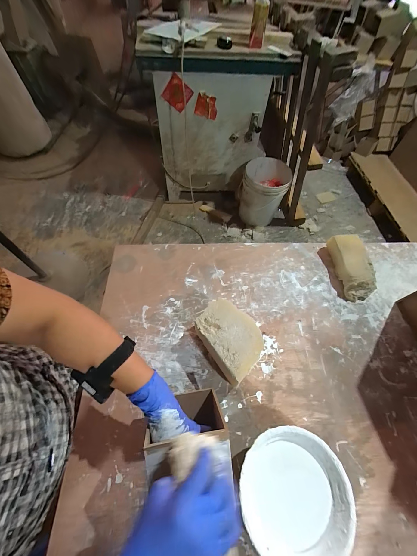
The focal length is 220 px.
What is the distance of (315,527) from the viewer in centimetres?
33.7

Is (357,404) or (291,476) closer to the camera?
(291,476)

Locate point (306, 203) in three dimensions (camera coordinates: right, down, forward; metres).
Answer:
(0.792, -0.600, 1.775)

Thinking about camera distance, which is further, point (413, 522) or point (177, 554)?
point (413, 522)

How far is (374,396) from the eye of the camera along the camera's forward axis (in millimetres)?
464

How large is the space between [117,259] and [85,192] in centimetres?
153.5

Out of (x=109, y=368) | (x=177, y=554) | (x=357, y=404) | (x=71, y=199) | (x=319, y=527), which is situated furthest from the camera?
(x=71, y=199)

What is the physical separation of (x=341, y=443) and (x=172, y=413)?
34.7cm

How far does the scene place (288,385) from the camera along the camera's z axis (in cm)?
46.5

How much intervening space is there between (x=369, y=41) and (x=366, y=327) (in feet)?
7.795

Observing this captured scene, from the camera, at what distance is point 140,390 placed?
1.008ft

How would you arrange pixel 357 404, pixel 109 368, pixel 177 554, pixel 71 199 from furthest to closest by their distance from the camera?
1. pixel 71 199
2. pixel 357 404
3. pixel 109 368
4. pixel 177 554

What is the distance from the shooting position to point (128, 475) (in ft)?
1.234

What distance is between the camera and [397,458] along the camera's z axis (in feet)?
1.362

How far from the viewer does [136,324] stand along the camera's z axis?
51.1 centimetres

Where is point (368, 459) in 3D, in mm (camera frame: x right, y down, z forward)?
(299, 341, 412)

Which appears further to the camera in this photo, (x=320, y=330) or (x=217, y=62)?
(x=217, y=62)

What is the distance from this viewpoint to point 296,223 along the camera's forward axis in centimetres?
162.3

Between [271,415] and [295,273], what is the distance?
1.136ft

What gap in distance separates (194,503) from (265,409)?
267mm

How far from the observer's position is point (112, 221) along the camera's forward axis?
5.572 ft

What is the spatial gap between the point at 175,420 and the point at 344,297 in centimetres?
50.2

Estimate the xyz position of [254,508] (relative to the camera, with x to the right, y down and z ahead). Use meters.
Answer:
(0.070, 0.349, 0.332)
